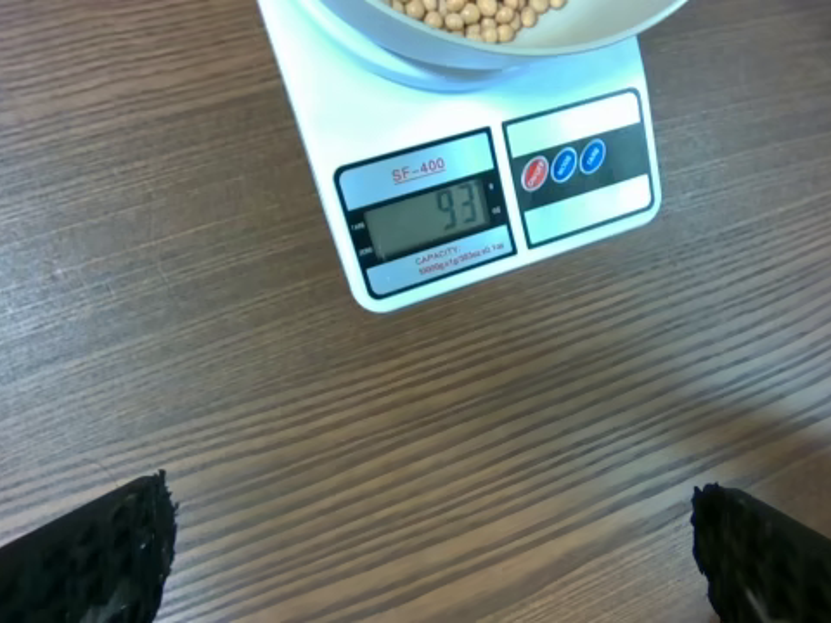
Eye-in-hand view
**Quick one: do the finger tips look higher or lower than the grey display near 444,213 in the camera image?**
Lower.

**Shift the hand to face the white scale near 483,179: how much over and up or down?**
2 centimeters right; 2 centimeters up.

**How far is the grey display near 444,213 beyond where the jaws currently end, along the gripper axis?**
Approx. 16 centimeters.

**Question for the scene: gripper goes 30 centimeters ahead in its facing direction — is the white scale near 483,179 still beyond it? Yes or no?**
No.

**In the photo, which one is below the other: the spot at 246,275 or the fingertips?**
The fingertips.

